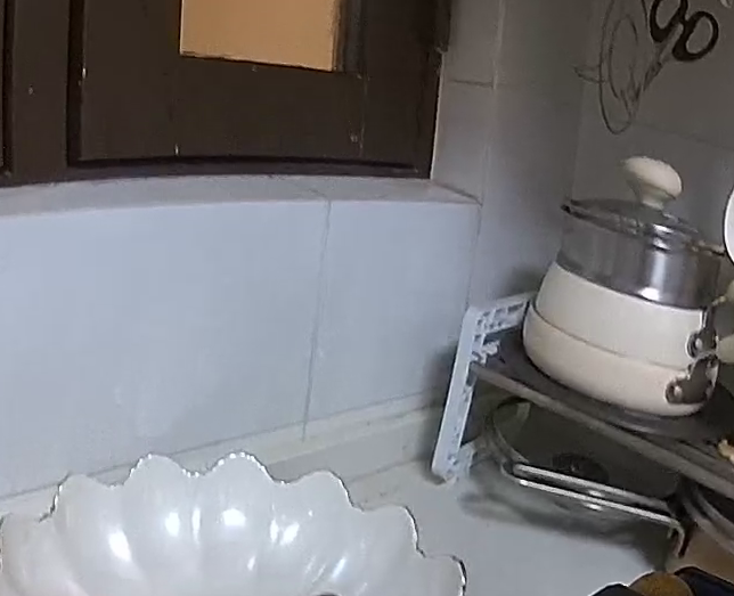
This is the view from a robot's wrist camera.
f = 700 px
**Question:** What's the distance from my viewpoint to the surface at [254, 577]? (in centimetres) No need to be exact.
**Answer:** 44 centimetres

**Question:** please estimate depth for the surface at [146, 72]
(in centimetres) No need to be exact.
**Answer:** 47 centimetres

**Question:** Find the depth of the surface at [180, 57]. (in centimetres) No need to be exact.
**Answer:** 48 centimetres

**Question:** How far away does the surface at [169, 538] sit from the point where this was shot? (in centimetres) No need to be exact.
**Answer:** 44 centimetres

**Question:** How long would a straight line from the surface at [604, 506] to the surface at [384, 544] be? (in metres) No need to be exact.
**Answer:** 0.19 metres

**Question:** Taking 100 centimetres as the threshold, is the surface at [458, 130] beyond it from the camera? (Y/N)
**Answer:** N

